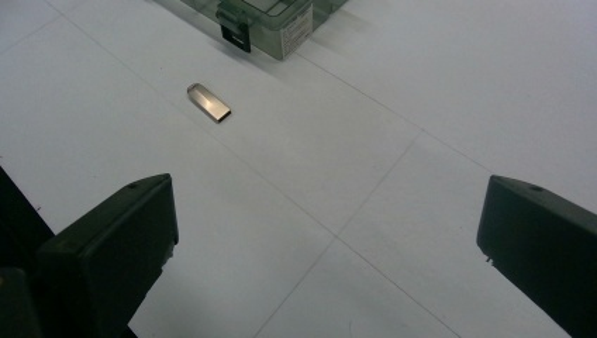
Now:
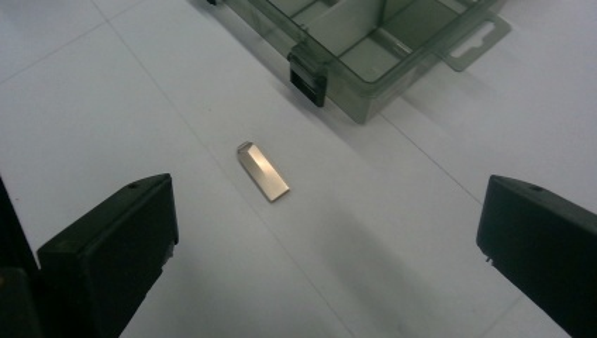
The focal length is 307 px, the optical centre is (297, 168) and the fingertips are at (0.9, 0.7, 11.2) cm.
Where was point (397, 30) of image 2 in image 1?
out of view
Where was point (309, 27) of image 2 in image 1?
out of view
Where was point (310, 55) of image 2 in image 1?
[231, 7]
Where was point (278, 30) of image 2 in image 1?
[209, 5]
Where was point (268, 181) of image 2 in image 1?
[214, 107]
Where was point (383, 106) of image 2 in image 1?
[295, 45]
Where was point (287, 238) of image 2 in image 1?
[234, 143]
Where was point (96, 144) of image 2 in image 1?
[67, 106]
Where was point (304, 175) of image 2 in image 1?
[242, 100]
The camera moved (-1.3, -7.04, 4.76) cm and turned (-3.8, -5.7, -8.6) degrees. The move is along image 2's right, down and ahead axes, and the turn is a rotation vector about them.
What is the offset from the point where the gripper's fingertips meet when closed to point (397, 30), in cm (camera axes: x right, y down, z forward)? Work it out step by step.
In image 1: out of view, so can't triangulate
Depth ≈ 19.3 cm
Right of the camera = (x − centre x) × depth ÷ focal length = (397 − 297) × 19.3 ÷ 307 = 6.3 cm
Down from the camera = (y − centre y) × depth ÷ focal length = (30 − 168) × 19.3 ÷ 307 = -8.7 cm
From the fingertips = (right, down, depth) − fingertips = (6.3, -8.7, 19.3) − (0.9, 0.7, 11.2) = (5.4, -9.4, 8.1) cm
Is that point where the fingertips would close? no
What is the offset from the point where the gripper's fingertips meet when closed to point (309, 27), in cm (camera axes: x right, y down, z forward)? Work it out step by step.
In image 1: out of view, so can't triangulate
Depth ≈ 15.6 cm
Right of the camera = (x − centre x) × depth ÷ focal length = (309 − 297) × 15.6 ÷ 307 = 0.6 cm
Down from the camera = (y − centre y) × depth ÷ focal length = (27 − 168) × 15.6 ÷ 307 = -7.2 cm
From the fingertips = (right, down, depth) − fingertips = (0.6, -7.2, 15.6) − (0.9, 0.7, 11.2) = (-0.3, -7.9, 4.4) cm
Is that point where the fingertips would close? no
